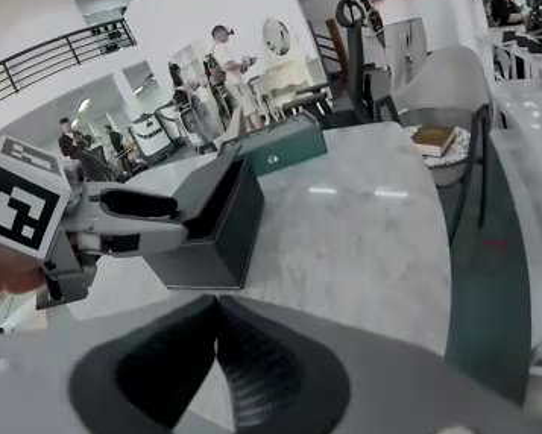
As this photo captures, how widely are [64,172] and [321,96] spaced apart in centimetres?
121.6

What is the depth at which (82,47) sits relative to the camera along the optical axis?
3206 mm

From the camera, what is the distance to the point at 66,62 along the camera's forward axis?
302.5 centimetres

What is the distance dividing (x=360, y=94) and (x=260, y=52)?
2.942m

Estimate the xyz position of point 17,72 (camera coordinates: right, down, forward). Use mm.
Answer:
(-5001, -2826, 2208)

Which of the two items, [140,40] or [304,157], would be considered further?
[140,40]

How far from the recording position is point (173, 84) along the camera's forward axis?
13.133 ft

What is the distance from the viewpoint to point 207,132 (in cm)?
412.7

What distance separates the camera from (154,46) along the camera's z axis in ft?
12.570

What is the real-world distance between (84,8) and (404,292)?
7.683 metres

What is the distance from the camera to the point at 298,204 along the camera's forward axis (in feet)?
1.309

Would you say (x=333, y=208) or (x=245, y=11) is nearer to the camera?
(x=333, y=208)

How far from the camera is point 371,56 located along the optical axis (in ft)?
14.668

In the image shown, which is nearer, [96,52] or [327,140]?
[327,140]

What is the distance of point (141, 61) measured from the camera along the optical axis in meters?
4.305

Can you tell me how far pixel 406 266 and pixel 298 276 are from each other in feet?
0.401

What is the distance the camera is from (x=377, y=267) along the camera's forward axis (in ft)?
0.856

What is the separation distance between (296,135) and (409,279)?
356mm

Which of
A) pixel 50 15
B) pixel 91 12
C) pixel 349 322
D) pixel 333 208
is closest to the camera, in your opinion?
pixel 349 322

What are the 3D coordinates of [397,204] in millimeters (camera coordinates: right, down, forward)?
(181, -14, 323)

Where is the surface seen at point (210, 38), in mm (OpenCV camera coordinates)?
(-962, -3228, 3282)

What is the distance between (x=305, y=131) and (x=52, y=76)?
18.762 ft

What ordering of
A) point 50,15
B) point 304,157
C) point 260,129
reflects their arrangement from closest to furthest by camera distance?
point 304,157
point 260,129
point 50,15
